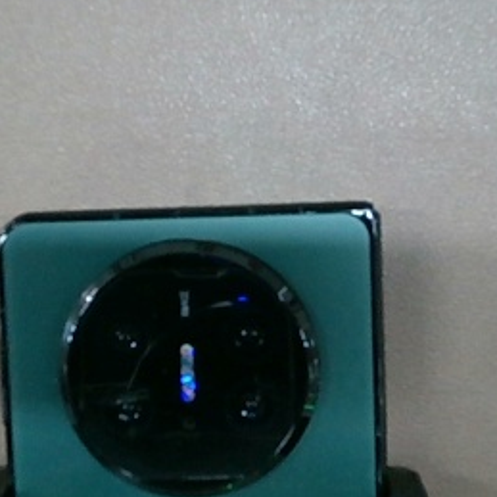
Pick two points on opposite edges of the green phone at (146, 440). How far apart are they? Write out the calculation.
Physical size ≈ 6.7 cm
Edges: (9, 444), (383, 435)
Apparent size = √((383 - 9)² + (444 - 435)²) = 374 px
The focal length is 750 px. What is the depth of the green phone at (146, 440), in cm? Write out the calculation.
Distance = focal length · physical size / apparent size = 750 · 6.7 / 374 = 13.4 cm
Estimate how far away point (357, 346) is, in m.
0.13
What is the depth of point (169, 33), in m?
0.14
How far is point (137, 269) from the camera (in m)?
0.13
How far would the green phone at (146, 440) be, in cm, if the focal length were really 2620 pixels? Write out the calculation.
Distance = focal length · physical size / apparent size = 2620 · 6.7 / 374 = 46.9 cm
